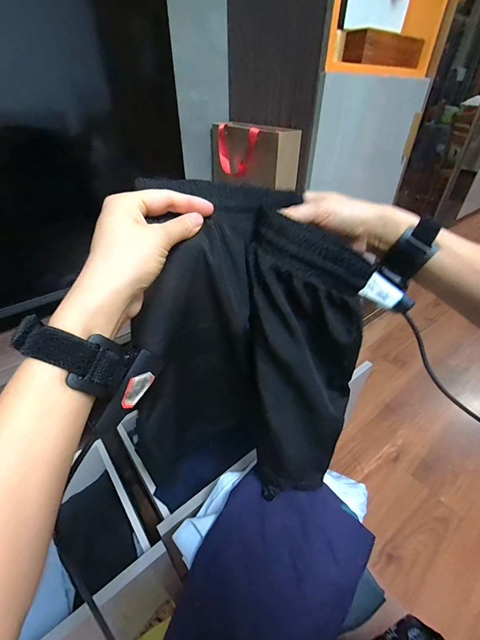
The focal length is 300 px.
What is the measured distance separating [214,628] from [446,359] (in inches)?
51.30

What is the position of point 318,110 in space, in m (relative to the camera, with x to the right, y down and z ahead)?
(0.180, -0.483, 0.684)

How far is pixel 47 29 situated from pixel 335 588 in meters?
1.638

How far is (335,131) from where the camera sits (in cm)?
75.0

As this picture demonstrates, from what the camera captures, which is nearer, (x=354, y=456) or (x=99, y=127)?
(x=354, y=456)

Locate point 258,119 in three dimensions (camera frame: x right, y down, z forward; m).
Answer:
(0.052, -0.564, 0.834)

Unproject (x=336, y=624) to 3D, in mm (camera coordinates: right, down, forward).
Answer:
(120, 378, 368)

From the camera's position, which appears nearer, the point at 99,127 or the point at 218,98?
the point at 218,98

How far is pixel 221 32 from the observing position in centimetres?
80.3

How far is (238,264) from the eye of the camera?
1.008 feet

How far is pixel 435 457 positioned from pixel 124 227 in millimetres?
1283

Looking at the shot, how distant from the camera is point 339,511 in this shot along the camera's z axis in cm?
42.3

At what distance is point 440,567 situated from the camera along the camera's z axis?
78.3 cm

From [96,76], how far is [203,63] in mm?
522

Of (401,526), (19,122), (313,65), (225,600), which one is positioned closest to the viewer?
(225,600)

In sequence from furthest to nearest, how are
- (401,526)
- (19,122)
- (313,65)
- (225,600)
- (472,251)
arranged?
(19,122) > (401,526) > (313,65) > (225,600) > (472,251)

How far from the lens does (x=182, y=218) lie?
24.6 cm

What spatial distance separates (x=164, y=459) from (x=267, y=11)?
38.23 inches

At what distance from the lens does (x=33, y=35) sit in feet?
3.263

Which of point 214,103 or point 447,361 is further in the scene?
point 447,361

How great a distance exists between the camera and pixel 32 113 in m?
1.149

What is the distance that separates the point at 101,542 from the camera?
635 mm

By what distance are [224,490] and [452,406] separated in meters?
1.113
